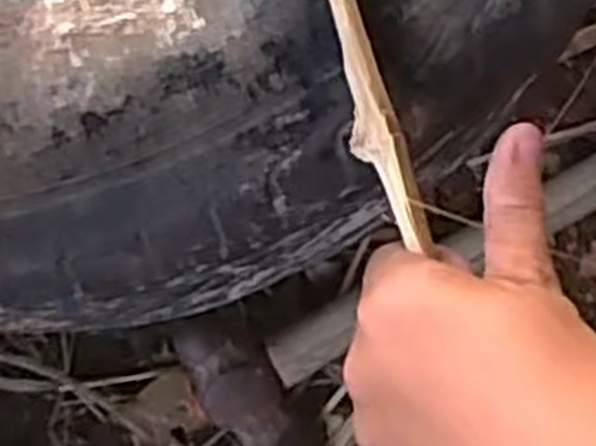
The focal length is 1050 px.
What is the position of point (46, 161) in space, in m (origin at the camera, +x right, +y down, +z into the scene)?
(-0.080, -0.020, 0.349)

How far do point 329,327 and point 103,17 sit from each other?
20.2cm

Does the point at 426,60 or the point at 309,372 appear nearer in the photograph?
the point at 426,60

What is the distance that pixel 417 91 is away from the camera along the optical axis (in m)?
0.34

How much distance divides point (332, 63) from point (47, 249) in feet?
0.37

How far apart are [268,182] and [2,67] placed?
0.309 feet

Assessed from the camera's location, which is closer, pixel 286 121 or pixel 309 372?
pixel 286 121

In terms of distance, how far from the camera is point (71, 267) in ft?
1.19

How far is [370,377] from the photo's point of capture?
0.979ft

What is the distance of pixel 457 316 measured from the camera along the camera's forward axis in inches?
11.31

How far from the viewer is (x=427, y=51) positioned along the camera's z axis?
1.115ft

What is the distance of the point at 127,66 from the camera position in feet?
1.13

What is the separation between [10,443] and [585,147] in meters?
0.32

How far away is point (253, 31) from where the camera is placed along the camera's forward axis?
0.34m

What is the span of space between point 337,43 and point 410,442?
127 millimetres

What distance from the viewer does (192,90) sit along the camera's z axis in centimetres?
34.0

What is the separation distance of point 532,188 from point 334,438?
0.852ft

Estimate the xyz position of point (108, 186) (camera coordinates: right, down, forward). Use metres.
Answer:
(-0.060, -0.012, 0.349)

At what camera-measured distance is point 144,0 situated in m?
0.35

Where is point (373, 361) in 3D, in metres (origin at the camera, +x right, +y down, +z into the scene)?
(0.021, 0.038, 0.297)
